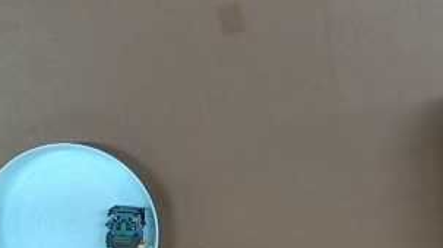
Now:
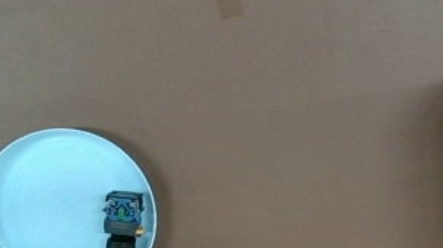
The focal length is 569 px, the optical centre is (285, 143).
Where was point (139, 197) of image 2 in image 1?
[141, 212]
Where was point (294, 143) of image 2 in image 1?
[296, 158]
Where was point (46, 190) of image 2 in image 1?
[48, 204]
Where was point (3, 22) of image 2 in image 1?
[8, 38]
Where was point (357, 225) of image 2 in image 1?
[359, 239]
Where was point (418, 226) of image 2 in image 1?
[420, 241]
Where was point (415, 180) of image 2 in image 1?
[417, 194]
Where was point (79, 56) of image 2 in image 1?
[83, 71]
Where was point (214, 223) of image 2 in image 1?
[216, 238]
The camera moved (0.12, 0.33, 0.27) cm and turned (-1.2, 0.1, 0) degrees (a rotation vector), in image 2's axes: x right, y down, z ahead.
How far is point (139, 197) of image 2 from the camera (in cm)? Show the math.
Match in image 1: (141, 212)
Lens distortion: small
Corrected for the turn = (141, 212) rotated by (1.2, -0.1, 0) degrees = (140, 200)
Disparity in y = 200 - 197 = 3 px, too small to triangulate
Estimated depth: about 57.7 cm
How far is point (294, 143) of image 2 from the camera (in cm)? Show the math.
Match in image 1: (296, 158)
Lens distortion: small
Corrected for the turn = (296, 158) rotated by (1.2, -0.1, 0) degrees = (295, 146)
Disparity in y = 146 - 143 = 3 px, too small to triangulate
Estimated depth: about 59.2 cm
